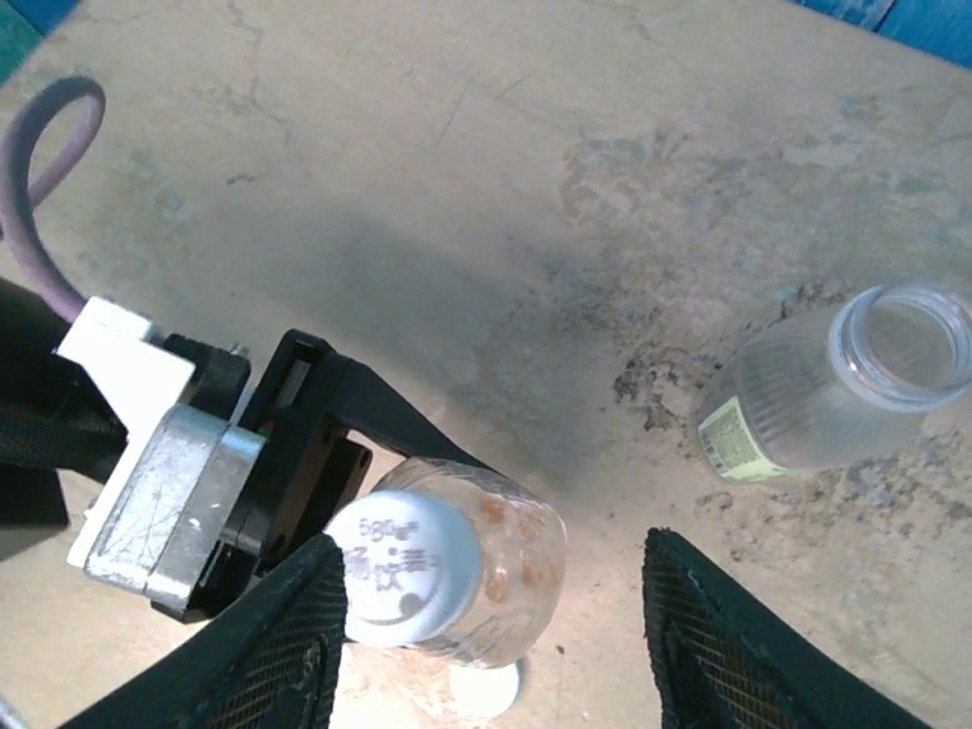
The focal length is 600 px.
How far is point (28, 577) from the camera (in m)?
0.39
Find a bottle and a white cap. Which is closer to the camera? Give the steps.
Bottle: at (836, 386), depth ≈ 19.2 cm
White cap: at (413, 558), depth ≈ 12.2 cm
Depths: 12.2 < 19.2
Answer: white cap
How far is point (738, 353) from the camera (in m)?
0.26
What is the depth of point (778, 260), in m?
0.39
